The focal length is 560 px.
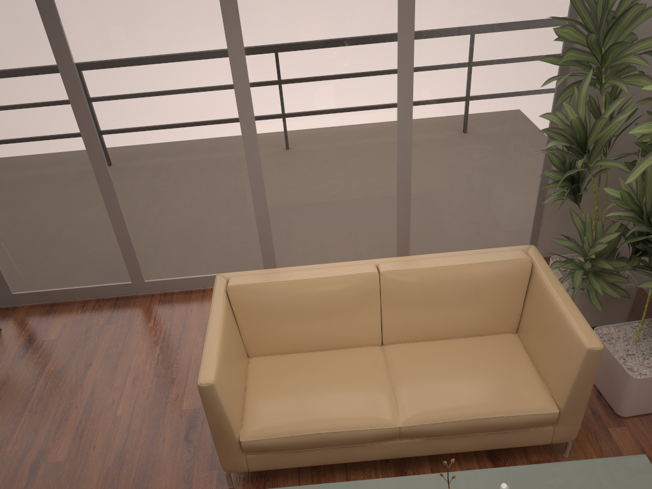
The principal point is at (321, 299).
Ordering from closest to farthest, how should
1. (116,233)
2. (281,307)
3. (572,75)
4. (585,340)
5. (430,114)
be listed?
(585,340)
(281,307)
(572,75)
(430,114)
(116,233)

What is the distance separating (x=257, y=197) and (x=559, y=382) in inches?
90.8

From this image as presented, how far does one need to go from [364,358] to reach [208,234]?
66.5 inches

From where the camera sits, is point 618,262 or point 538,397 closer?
point 538,397

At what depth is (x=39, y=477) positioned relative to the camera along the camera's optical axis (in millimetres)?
3071

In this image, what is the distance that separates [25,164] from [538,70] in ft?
11.0

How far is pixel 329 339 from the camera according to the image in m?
3.06

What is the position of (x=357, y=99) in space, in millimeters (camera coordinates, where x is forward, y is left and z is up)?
(3574, -227, 1268)

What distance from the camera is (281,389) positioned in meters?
2.88

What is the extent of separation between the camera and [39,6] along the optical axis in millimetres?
3161

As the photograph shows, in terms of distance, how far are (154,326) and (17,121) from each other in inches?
62.2

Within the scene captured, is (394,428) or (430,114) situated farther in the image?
(430,114)

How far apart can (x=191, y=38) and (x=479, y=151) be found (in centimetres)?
198

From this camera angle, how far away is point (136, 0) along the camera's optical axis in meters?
3.18

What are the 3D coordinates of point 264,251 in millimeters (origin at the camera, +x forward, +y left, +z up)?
(4205, 429, 354)

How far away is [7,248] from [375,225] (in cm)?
269

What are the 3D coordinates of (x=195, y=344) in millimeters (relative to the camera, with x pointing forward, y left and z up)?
(3867, 868, -310)

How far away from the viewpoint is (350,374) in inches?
116

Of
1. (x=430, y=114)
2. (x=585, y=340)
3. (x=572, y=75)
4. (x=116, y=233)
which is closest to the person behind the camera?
(x=585, y=340)

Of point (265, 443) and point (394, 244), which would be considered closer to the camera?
point (265, 443)

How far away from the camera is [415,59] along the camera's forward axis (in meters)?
3.45

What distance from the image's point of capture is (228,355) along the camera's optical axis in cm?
273

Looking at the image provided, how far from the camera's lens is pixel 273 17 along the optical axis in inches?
129
